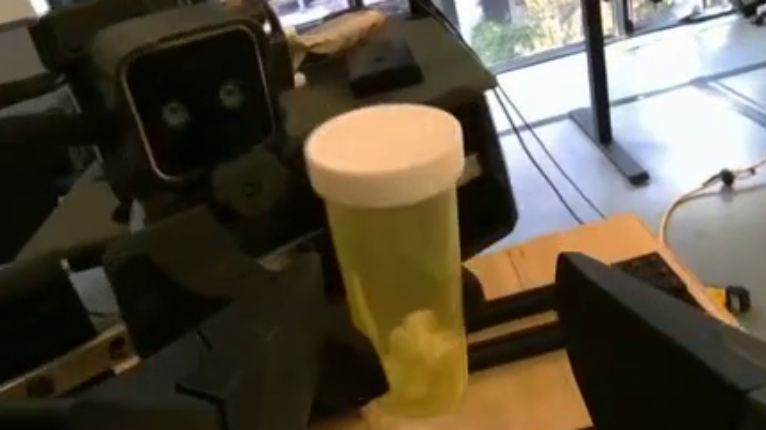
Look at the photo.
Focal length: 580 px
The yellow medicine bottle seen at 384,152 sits 0.028 meters from the gripper's fingertips.
